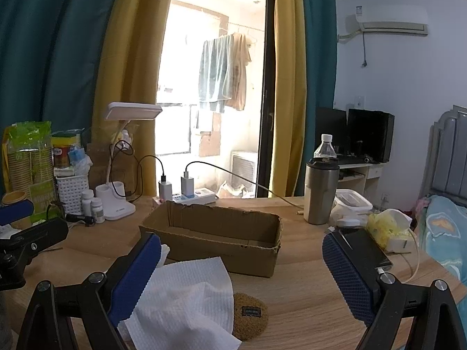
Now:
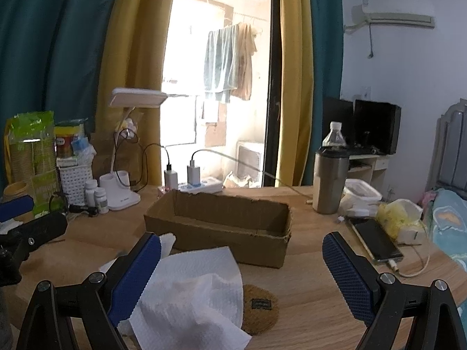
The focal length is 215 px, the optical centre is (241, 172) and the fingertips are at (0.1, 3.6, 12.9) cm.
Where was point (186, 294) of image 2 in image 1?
[180, 302]
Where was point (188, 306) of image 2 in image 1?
[182, 313]
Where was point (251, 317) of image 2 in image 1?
[241, 323]
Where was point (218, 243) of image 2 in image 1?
[211, 254]
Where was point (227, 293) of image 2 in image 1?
[218, 302]
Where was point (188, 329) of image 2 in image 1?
[181, 335]
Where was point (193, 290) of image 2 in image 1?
[186, 298]
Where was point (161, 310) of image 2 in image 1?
[156, 317]
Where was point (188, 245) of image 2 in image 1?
[181, 255]
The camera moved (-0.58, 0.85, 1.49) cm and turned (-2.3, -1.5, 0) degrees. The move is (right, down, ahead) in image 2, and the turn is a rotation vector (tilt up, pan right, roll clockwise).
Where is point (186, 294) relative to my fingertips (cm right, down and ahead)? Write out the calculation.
Same point in image 1: (180, 302)
Lens distortion: too large to triangulate
Depth by eye ≈ 21.3 cm
Right of the camera ≈ -6.2 cm
Down from the camera ≈ 14.0 cm
From the fingertips = (right, down, depth) - fingertips = (-6.2, 14.0, 21.3) - (0.1, 3.6, 12.9) = (-6.3, 10.4, 8.4) cm
Is that point where the fingertips would close? no
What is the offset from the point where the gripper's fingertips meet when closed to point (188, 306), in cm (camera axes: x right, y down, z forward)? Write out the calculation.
Same point in image 1: (182, 313)
Lens distortion: too large to triangulate
Depth by eye ≈ 19.2 cm
Right of the camera ≈ -5.6 cm
Down from the camera ≈ 14.2 cm
From the fingertips = (right, down, depth) - fingertips = (-5.6, 14.2, 19.2) - (0.1, 3.6, 12.9) = (-5.7, 10.6, 6.3) cm
Is that point where the fingertips would close? no
